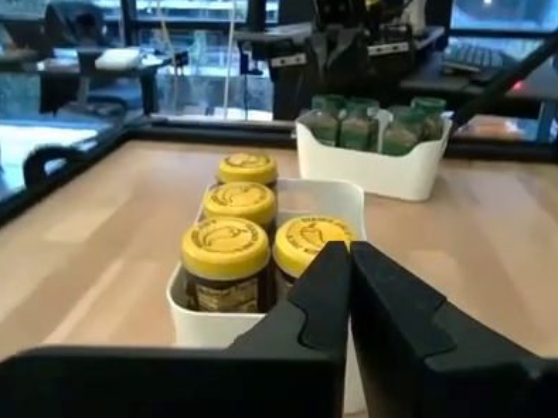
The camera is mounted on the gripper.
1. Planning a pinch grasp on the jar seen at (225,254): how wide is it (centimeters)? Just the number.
4.5
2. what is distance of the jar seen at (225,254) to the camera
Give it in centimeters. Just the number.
24.4
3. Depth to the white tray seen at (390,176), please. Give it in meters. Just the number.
0.581
